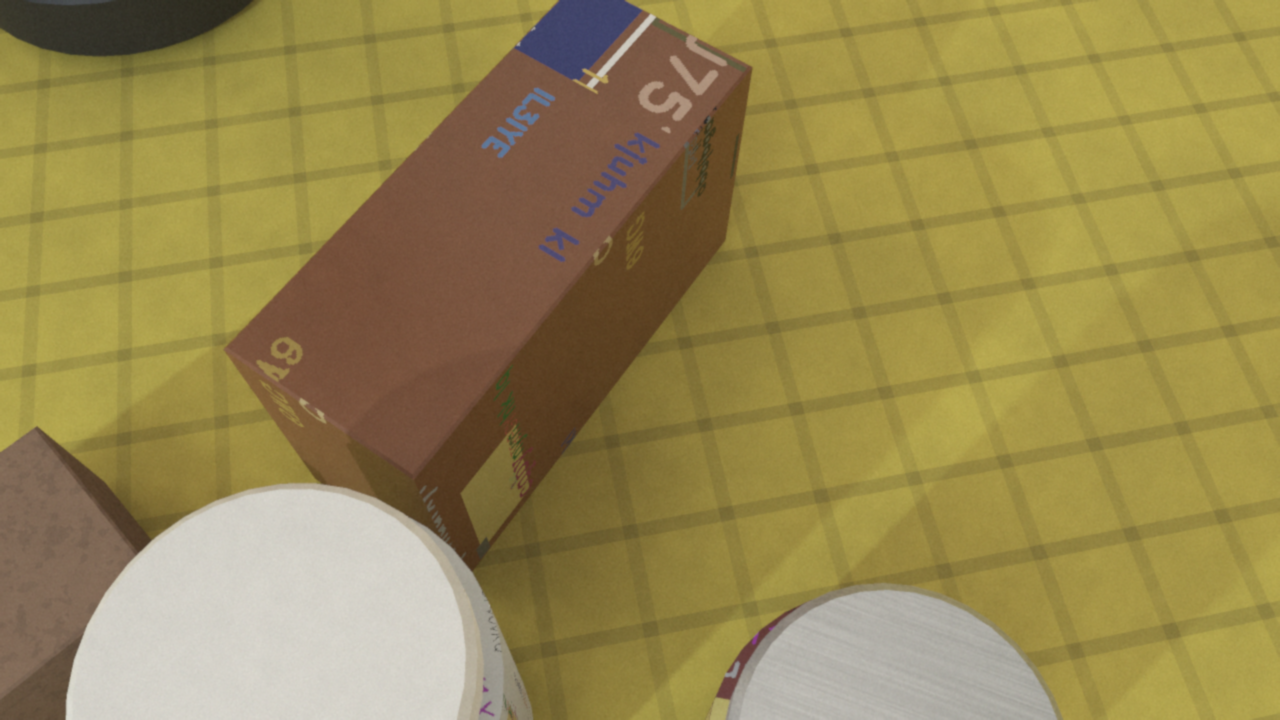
Question: the camera and the box at (506, 271) less than 600 mm apart? Write 1 for yes and 0 for no.
Answer: 1

Question: Which object, pixel (479, 318) or pixel (113, 351), has more distance to the camera?
Answer: The more distant is pixel (113, 351).

Question: Would you say pixel (1130, 554) is behind pixel (428, 411), depth-wise, from the camera's view? Write 1 for yes and 0 for no.
Answer: 1

Question: What depth does the camera see pixel (891, 1) at, in millimetres?
Answer: About 448 mm from the camera.

Question: How far away from the viewer does pixel (555, 220) sit, in millimetres?
Answer: Depth: 287 mm.

